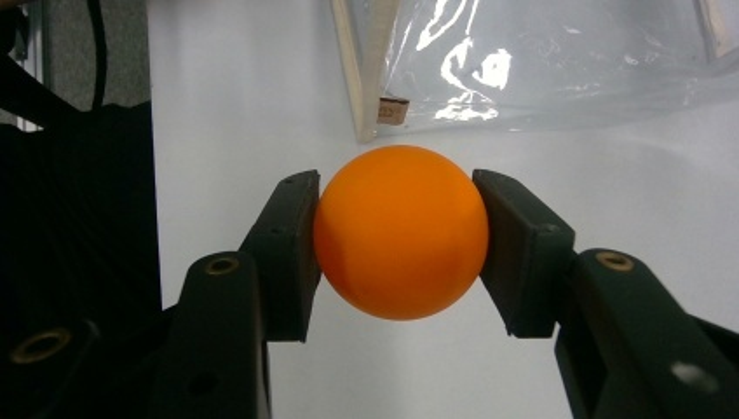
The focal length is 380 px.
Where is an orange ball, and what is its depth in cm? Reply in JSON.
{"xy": [401, 217], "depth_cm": 8.5}
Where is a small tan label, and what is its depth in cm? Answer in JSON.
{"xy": [393, 107], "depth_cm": 22.3}
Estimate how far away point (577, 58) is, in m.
0.26
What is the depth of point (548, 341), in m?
0.25
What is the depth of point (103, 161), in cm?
38.4
